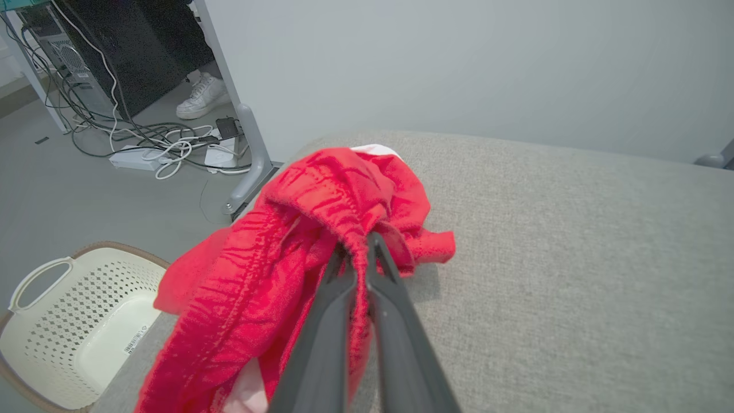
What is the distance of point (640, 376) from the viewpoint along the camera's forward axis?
0.435ft

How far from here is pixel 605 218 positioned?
0.203m

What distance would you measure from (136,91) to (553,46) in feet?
4.854

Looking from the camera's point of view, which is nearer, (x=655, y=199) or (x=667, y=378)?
(x=667, y=378)

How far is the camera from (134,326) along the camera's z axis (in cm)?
57.2

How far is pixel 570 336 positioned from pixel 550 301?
0.070 ft

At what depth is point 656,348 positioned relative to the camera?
0.459 ft

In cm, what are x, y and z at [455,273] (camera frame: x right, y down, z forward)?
(5.8, 3.6, 18.4)

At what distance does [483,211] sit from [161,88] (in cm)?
157.4

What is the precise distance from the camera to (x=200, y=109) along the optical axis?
114.8cm

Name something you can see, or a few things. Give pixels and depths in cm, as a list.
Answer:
- grey desk leg [256, 149]: 76.9 cm

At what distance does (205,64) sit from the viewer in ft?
3.463

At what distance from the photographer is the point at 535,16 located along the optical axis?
407 mm

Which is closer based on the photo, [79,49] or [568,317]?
[568,317]

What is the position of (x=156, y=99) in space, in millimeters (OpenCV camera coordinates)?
(-954, -545, 1241)

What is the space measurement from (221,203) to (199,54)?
2.086 feet

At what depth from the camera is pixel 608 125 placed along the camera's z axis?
48.1cm

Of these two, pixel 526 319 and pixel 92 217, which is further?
pixel 92 217
